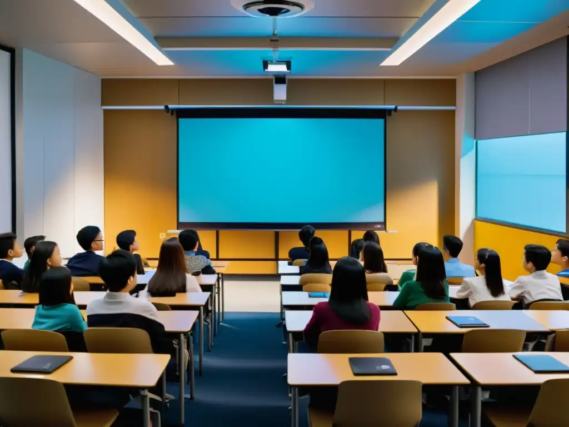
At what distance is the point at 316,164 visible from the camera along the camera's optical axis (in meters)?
9.23

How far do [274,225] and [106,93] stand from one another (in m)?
3.51

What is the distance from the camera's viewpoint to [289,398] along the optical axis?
4262 millimetres

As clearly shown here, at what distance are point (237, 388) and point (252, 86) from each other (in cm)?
593

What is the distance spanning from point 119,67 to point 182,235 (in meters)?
3.74

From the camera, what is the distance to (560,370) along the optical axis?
2.73m

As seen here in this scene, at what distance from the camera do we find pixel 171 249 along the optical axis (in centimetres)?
452

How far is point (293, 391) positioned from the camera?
9.07 feet

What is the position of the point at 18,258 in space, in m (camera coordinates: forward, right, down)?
(7.23, -3.35, 0.57)

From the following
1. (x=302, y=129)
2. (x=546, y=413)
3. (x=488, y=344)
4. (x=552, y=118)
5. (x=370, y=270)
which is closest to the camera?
(x=546, y=413)

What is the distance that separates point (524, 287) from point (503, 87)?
436 cm

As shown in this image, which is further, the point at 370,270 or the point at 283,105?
the point at 283,105

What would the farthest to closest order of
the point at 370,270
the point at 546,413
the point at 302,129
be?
the point at 302,129
the point at 370,270
the point at 546,413

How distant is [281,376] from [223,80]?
19.2 ft

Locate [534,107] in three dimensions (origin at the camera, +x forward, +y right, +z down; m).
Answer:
(7.26, 3.17, -1.34)

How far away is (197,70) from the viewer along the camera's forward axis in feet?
28.2

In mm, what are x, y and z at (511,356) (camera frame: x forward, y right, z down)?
(3012, 1191, 751)

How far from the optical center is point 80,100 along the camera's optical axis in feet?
28.6

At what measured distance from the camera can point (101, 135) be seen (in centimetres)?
946

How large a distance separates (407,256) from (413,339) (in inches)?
234

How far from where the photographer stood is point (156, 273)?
466cm

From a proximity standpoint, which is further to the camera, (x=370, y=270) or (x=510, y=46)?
(x=510, y=46)

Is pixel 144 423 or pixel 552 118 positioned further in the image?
pixel 552 118
